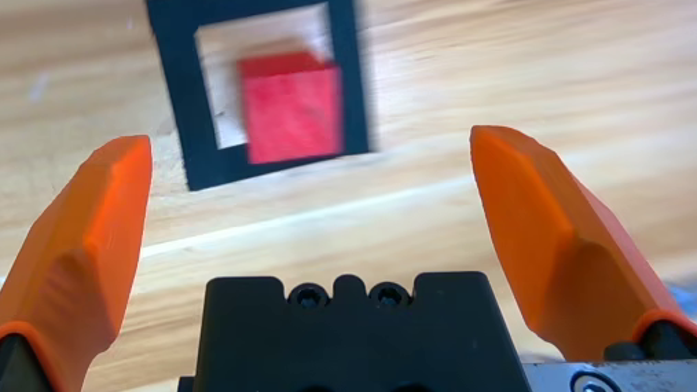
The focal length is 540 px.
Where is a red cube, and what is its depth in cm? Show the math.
Pixel: (290, 90)
Edge pixels: (287, 54), (298, 157)
Size in the image = √((298 - 287)² + (157 - 54)²) = 104 px
Physical size ≈ 4.9 cm
Distance from the camera = focal length × physical size / size in the image = 540 × 4.9 / 104 = 25.4 cm
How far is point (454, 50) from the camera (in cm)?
28.2
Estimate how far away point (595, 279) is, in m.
0.094
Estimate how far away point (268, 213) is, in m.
0.296
